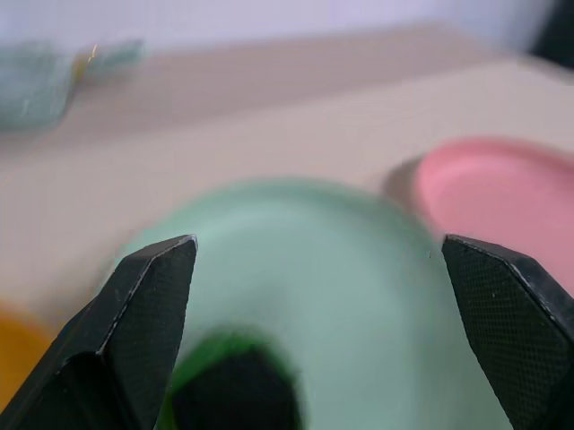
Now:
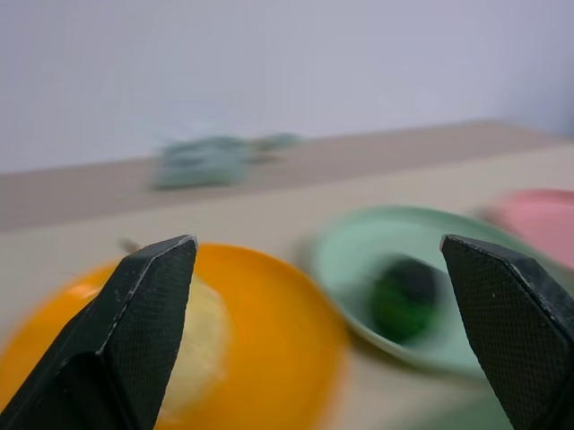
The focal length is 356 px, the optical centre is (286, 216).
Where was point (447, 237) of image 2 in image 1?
on the gripper
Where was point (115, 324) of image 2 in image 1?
on the gripper
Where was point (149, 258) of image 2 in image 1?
on the gripper
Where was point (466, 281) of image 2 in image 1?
on the gripper
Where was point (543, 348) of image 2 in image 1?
on the gripper
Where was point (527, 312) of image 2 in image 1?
on the gripper
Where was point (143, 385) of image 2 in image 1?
on the gripper
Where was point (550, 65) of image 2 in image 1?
out of view
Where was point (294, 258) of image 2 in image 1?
[73, 286]
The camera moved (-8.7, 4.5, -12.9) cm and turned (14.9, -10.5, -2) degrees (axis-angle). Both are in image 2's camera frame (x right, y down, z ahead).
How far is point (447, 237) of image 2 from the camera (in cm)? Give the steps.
In image 1: it moves with the camera, so can't triangulate
Depth by eye ≈ 9.8 cm
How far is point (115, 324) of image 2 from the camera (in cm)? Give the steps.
In image 1: it moves with the camera, so can't triangulate
Depth by eye ≈ 6.0 cm
